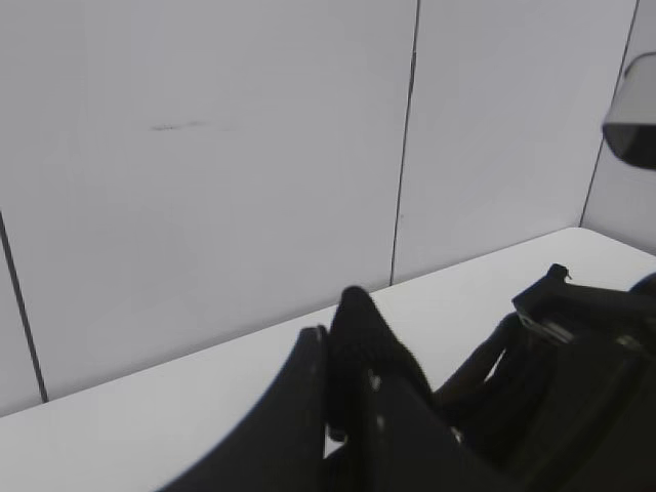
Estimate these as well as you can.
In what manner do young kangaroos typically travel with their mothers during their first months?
Young kangaroos are carried in their mother's pouch.
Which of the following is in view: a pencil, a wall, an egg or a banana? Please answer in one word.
Wall
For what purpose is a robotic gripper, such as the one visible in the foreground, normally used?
Grasping and holding objects
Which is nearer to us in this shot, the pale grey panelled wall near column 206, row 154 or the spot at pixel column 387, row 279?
pale grey panelled wall near column 206, row 154
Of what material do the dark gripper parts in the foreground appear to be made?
Black plastic or rubber
